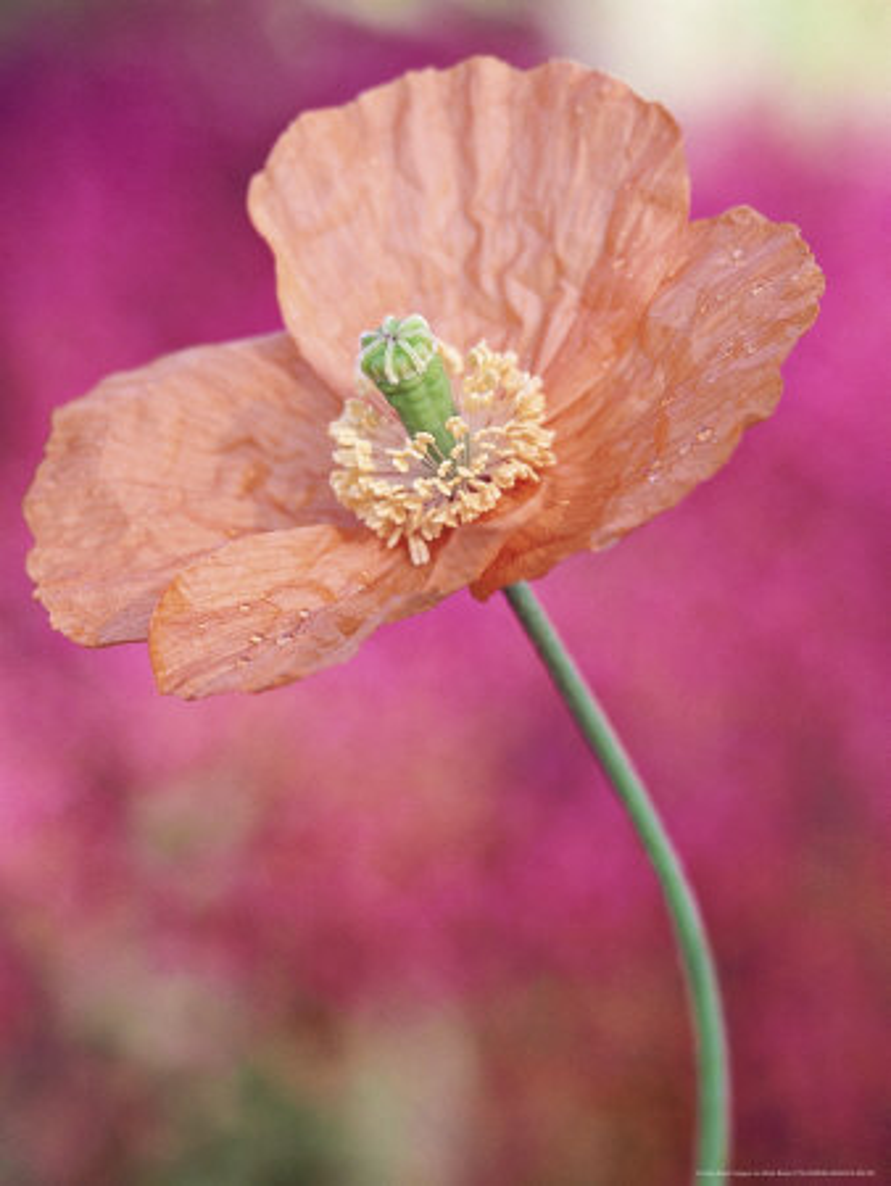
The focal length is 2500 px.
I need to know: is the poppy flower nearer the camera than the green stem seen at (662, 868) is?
no
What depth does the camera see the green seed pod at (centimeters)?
Close to 19.8cm.
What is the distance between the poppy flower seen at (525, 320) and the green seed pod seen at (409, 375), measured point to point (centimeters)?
Approximately 1.9cm.
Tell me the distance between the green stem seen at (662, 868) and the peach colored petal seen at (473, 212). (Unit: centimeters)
Roughly 6.3cm in a straight line.
